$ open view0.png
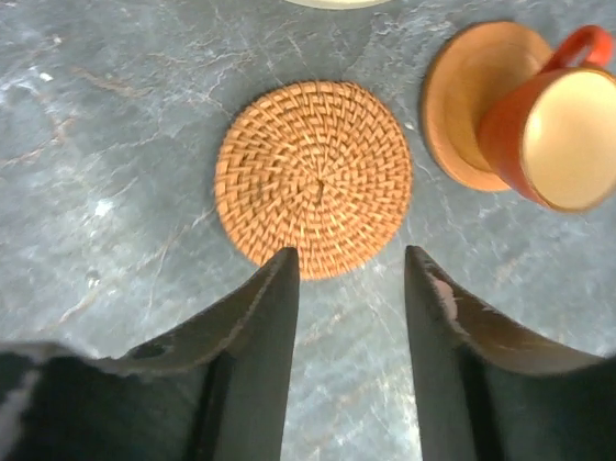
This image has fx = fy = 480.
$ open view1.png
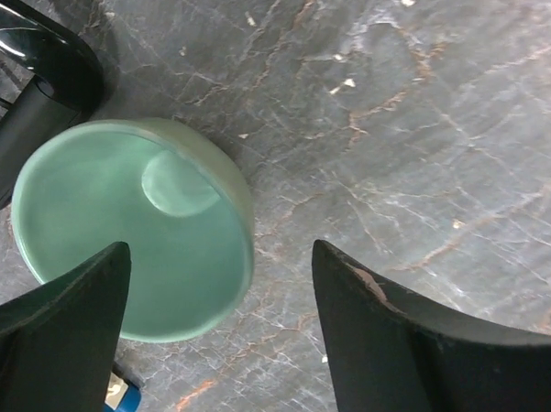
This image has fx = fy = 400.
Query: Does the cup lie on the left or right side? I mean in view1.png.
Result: left
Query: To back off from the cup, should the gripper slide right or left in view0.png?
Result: left
